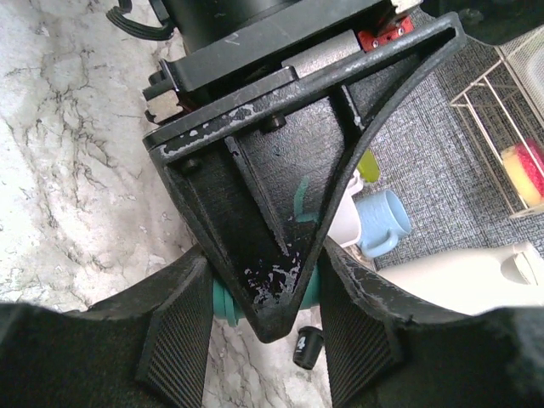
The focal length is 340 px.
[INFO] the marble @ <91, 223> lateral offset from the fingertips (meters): 0.155 to the left
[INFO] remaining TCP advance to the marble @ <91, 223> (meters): 0.093
